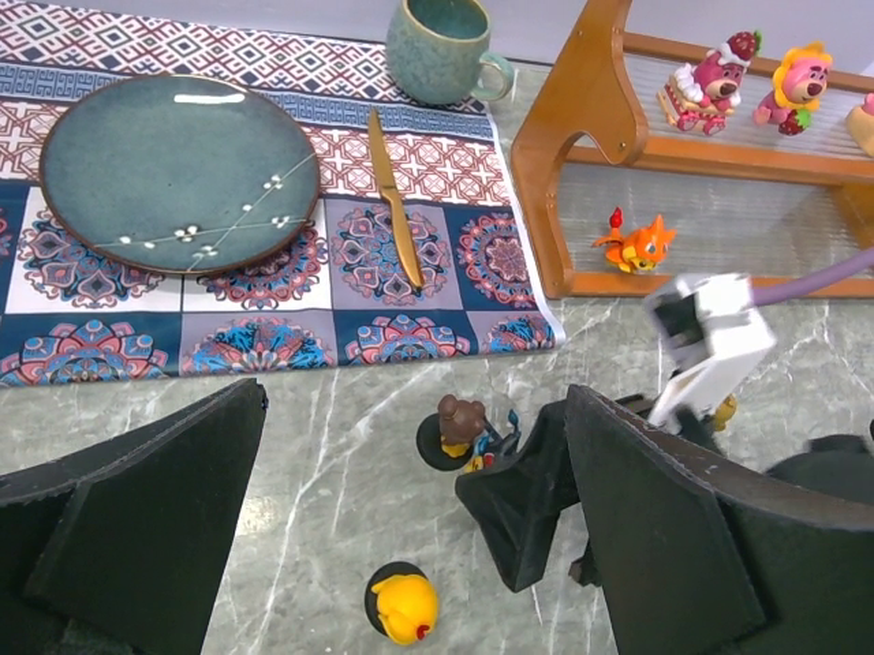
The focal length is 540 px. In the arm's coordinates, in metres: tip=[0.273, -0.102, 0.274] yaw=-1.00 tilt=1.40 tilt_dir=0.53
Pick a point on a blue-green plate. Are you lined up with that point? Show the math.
Blue-green plate: pixel (174, 173)
Spot straight below the gripper: (321, 533)
Error right in the image ≈ -0.160 m
Error up in the image ≈ 0.276 m
Image right, in the arm's axes = (cos(yaw), sin(yaw)) = (cos(-1.00), sin(-1.00)) = (0.540, -0.841)
Image up, in the arm's axes = (-sin(yaw), cos(yaw)) = (0.841, 0.540)
Move = error right × image right + error up × image up = -0.160 × (0.540, -0.841) + 0.276 × (0.841, 0.540) = (0.146, 0.284) m
Target = tip + move = (0.273, -0.102) + (0.146, 0.284) = (0.419, 0.182) m
Length of the move = √(0.146² + 0.284²) = 0.319 m
Lined up (within 0.02 m)? 0.319 ≥ 0.02, so no
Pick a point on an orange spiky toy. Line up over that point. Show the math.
Orange spiky toy: pixel (638, 251)
Spot straight below the gripper: (321, 533)
Error right in the image ≈ 0.243 m
Error up in the image ≈ 0.241 m
Image right, in the arm's axes = (cos(yaw), sin(yaw)) = (cos(-1.00), sin(-1.00)) = (0.540, -0.841)
Image up, in the arm's axes = (-sin(yaw), cos(yaw)) = (0.841, 0.540)
Move = error right × image right + error up × image up = 0.243 × (0.540, -0.841) + 0.241 × (0.841, 0.540) = (0.334, -0.074) m
Target = tip + move = (0.273, -0.102) + (0.334, -0.074) = (0.607, -0.176) m
Length of the move = √(0.334² + (-0.074)²) = 0.342 m
Lined up before moving (within 0.02 m)? 0.342 ≥ 0.02, so no
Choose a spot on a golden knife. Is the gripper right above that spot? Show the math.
Golden knife: pixel (404, 244)
Spot straight below the gripper: (321, 533)
Error right in the image ≈ 0.045 m
Error up in the image ≈ 0.251 m
Image right, in the arm's axes = (cos(yaw), sin(yaw)) = (cos(-1.00), sin(-1.00)) = (0.540, -0.841)
Image up, in the arm's axes = (-sin(yaw), cos(yaw)) = (0.841, 0.540)
Move = error right × image right + error up × image up = 0.045 × (0.540, -0.841) + 0.251 × (0.841, 0.540) = (0.235, 0.098) m
Target = tip + move = (0.273, -0.102) + (0.235, 0.098) = (0.508, -0.004) m
Length of the move = √(0.235² + 0.098²) = 0.255 m
Lined up (within 0.02 m)? 0.255 ≥ 0.02, so no
